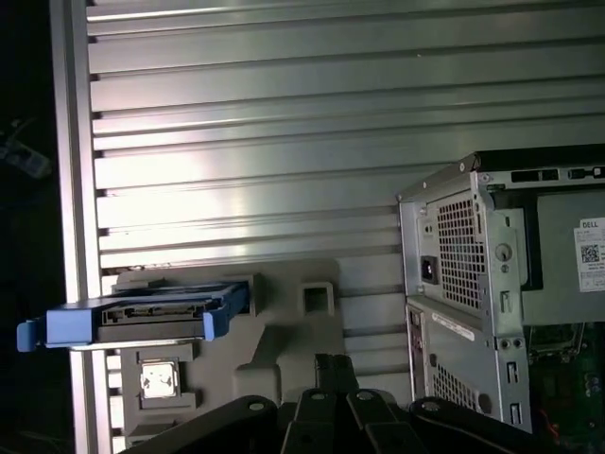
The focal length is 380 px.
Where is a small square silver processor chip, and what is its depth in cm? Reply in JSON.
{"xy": [158, 375], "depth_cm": 34.8}
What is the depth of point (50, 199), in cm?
119.0
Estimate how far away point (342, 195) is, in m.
0.376
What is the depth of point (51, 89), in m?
1.210
